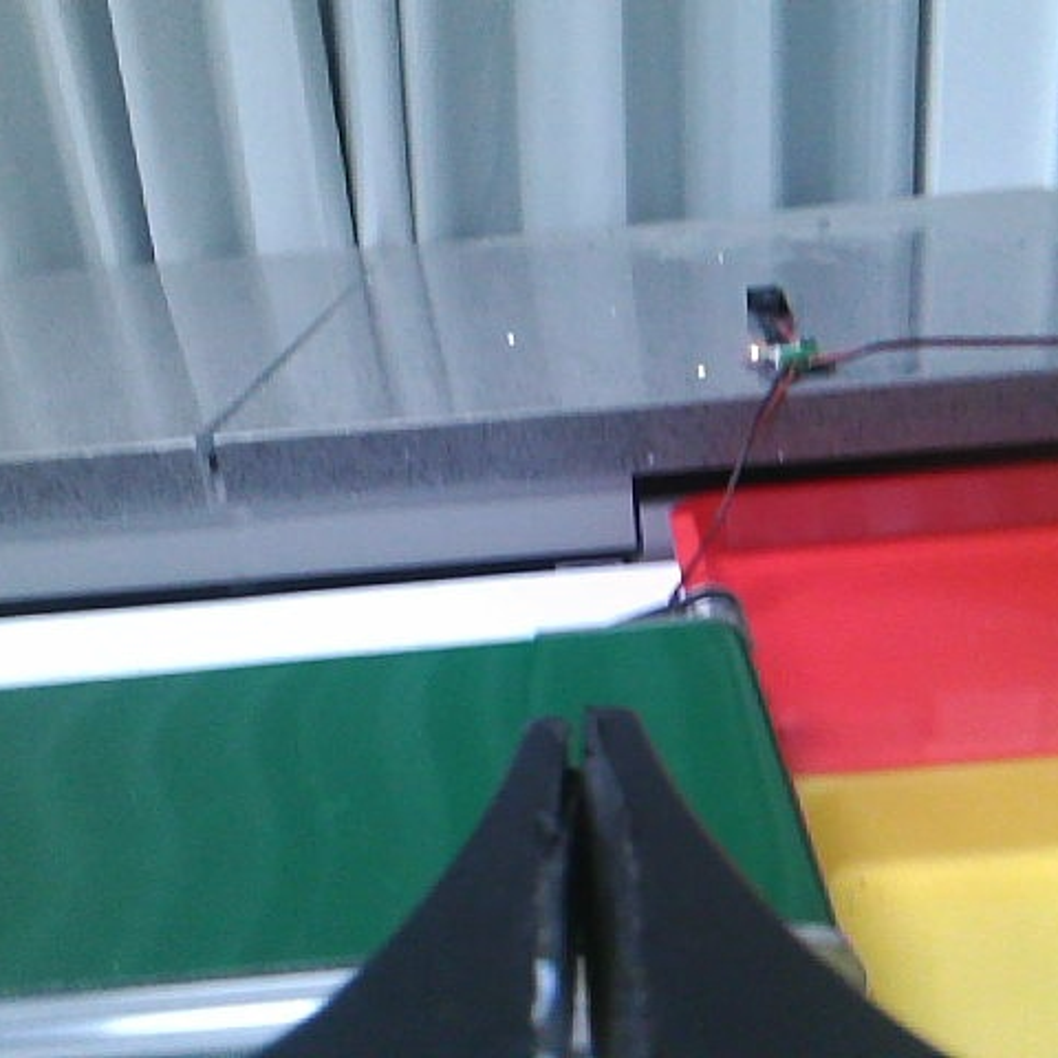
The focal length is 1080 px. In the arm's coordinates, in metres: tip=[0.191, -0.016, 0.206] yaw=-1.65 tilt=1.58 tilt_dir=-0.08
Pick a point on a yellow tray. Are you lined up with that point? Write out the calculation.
Yellow tray: pixel (1056, 904)
Spot straight below the gripper: below the picture
Gap right in the picture ≈ 0.132 m
Gap up in the picture ≈ 0.186 m
Picture right, in the arm's axes = (cos(yaw), sin(yaw)) = (cos(-1.65), sin(-1.65)) = (-0.079, -0.997)
Picture up, in the arm's axes = (-sin(yaw), cos(yaw)) = (0.997, -0.079)
Move = gap right * picture right + gap up * picture up = 0.132 * (-0.079, -0.997) + 0.186 * (0.997, -0.079) = (0.175, -0.146) m
Goal = tip + move = (0.191, -0.016) + (0.175, -0.146) = (0.366, -0.162) m
Length of the move = sqrt(0.175^2 + (-0.146)^2) = 0.228 m
Lined up (within 0.02 m)? 0.228 >= 0.02, so no
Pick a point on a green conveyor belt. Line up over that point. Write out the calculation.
Green conveyor belt: pixel (230, 821)
Spot straight below the gripper: below the picture
Gap right in the picture ≈ -0.117 m
Gap up in the picture ≈ 0.170 m
Picture right, in the arm's axes = (cos(yaw), sin(yaw)) = (cos(-1.65), sin(-1.65)) = (-0.079, -0.997)
Picture up, in the arm's axes = (-sin(yaw), cos(yaw)) = (0.997, -0.079)
Move = gap right * picture right + gap up * picture up = -0.117 * (-0.079, -0.997) + 0.170 * (0.997, -0.079) = (0.179, 0.103) m
Goal = tip + move = (0.191, -0.016) + (0.179, 0.103) = (0.370, 0.087) m
Length of the move = sqrt(0.179^2 + 0.103^2) = 0.207 m
Already lined up (within 0.02 m)? 0.207 >= 0.02, so no
